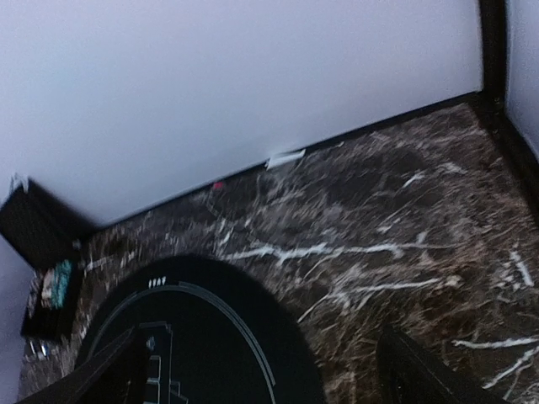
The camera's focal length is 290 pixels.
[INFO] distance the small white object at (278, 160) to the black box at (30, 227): 59.9 centimeters
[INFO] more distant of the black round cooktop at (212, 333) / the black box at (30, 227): The black box
